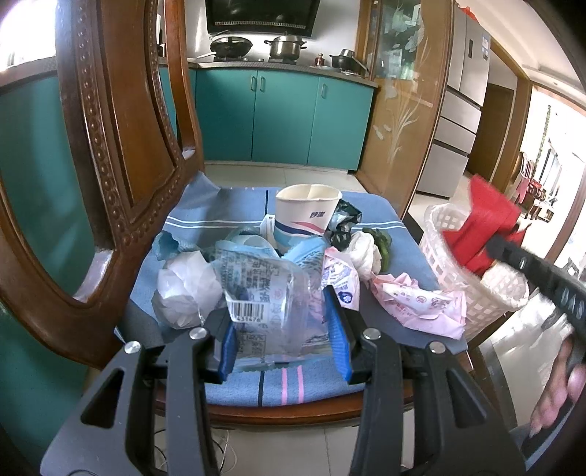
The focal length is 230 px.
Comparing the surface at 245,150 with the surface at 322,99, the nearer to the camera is the surface at 322,99.
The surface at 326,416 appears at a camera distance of 161 mm.
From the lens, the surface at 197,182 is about 394 mm away.
